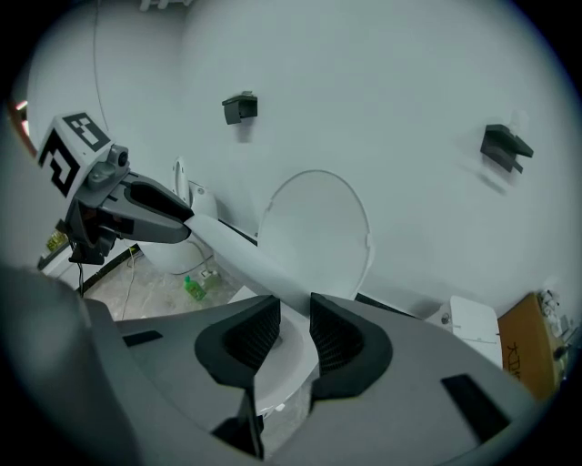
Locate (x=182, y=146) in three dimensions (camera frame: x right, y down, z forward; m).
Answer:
(-1.167, -0.873, 1.101)

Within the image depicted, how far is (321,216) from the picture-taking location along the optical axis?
0.342 meters

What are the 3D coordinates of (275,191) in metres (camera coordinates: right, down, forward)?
(-0.047, -0.108, 0.385)

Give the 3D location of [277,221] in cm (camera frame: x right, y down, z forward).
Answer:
(-4.5, -2.4, 41.7)

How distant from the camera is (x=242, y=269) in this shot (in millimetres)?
112

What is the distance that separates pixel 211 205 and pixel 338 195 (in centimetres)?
96.5

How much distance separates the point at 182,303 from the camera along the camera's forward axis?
751mm

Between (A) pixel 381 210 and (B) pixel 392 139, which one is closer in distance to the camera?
(B) pixel 392 139

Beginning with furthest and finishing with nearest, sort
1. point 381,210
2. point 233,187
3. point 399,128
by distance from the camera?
point 233,187 → point 381,210 → point 399,128

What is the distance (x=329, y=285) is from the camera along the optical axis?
391 mm

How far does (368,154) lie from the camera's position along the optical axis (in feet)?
1.442

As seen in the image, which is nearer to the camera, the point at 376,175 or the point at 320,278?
the point at 320,278

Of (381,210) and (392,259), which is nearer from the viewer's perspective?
(381,210)

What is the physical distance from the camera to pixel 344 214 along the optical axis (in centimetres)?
30.8

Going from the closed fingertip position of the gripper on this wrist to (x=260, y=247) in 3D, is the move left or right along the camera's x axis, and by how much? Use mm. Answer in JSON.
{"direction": "left", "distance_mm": 107}

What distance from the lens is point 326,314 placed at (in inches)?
3.33

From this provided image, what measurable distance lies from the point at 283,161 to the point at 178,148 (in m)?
1.327

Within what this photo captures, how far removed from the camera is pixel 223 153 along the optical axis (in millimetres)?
856

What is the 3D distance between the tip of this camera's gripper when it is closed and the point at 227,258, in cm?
5.8

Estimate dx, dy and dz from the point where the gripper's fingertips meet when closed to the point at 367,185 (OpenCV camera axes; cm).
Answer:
(30.8, -23.0, 39.2)

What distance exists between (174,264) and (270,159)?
3.232ft

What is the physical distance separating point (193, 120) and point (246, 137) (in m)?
0.745

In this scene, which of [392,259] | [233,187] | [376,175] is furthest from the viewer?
[233,187]

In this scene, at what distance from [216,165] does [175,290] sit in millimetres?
1032

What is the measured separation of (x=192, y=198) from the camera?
802 mm

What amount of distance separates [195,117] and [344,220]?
1413 millimetres

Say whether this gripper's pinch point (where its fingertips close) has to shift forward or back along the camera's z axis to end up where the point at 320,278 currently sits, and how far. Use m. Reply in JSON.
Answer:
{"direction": "forward", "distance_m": 0.296}
